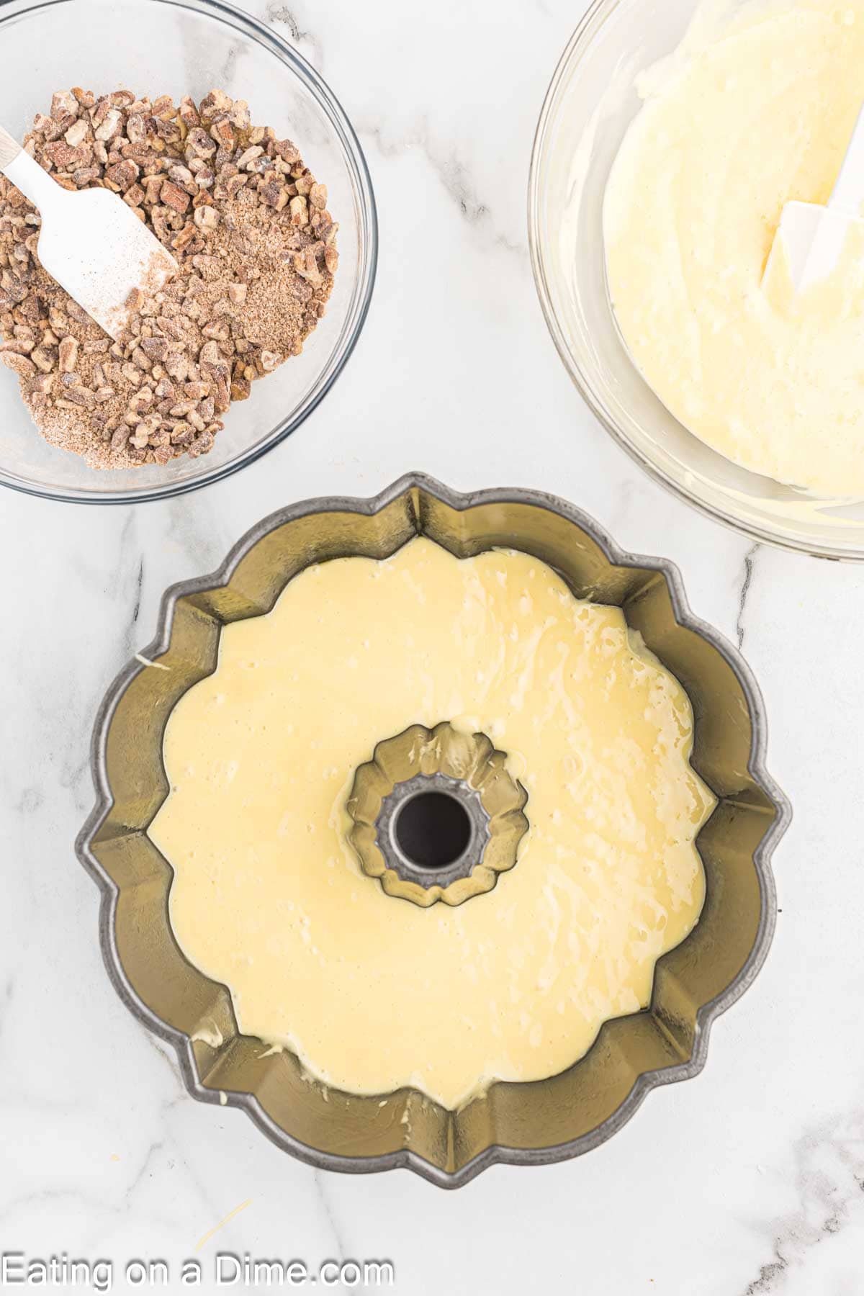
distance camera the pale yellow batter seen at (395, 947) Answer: 530 mm
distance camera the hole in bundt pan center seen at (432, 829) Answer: 541 mm
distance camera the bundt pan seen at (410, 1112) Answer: 520 mm
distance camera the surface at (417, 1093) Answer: 527 mm
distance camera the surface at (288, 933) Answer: 528 mm
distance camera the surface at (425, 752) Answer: 528 mm
